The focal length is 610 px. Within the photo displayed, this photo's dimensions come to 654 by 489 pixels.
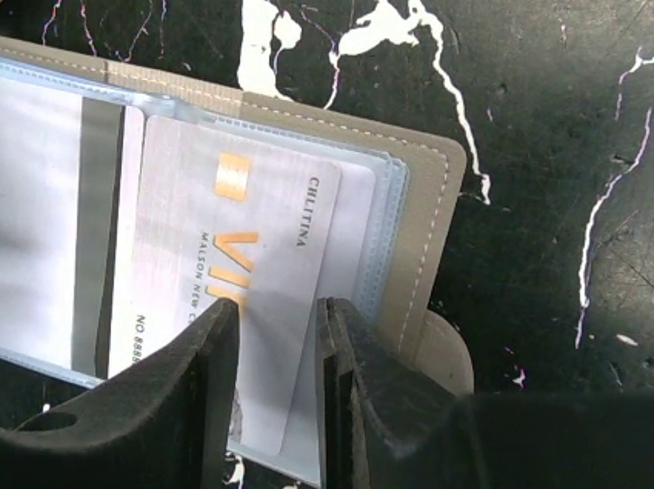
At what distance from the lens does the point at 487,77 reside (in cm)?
13.4

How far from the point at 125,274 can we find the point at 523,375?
0.358ft

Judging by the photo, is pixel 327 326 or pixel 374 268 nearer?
pixel 327 326

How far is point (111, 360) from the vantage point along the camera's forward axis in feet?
0.589

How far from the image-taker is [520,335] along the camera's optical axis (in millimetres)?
144

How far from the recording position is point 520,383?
0.147m

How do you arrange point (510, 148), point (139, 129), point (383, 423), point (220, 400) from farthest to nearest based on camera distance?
1. point (139, 129)
2. point (510, 148)
3. point (220, 400)
4. point (383, 423)

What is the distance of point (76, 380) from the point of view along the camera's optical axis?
186 millimetres

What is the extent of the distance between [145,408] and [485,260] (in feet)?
0.299

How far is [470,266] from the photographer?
0.145 m

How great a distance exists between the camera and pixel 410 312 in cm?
14.9

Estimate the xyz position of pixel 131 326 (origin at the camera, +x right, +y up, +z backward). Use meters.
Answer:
(-0.057, -0.024, -0.174)

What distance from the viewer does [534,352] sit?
14.4 cm

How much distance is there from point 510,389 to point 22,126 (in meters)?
0.148

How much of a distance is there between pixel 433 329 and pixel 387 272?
0.019 m

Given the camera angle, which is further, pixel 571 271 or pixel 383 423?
pixel 571 271

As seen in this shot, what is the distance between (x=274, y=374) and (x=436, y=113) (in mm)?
79

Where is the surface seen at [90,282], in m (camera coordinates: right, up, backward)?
(-0.069, -0.011, -0.174)

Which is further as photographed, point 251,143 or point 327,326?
point 251,143

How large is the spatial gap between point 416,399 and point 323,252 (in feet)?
0.228

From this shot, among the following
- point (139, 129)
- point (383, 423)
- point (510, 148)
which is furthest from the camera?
point (139, 129)

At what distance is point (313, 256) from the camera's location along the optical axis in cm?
15.0

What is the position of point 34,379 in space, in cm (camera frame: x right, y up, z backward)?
(-10.5, -4.9, -21.4)
